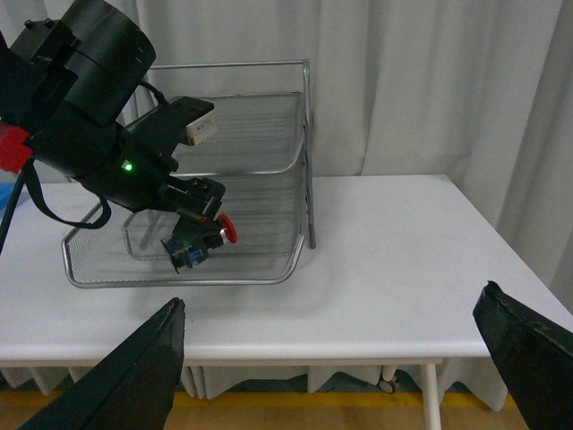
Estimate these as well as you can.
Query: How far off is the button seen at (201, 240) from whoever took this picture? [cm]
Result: Approx. 36.6 centimeters
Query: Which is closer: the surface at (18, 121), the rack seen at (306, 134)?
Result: The surface at (18, 121)
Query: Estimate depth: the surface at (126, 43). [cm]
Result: Approx. 24.5 centimeters
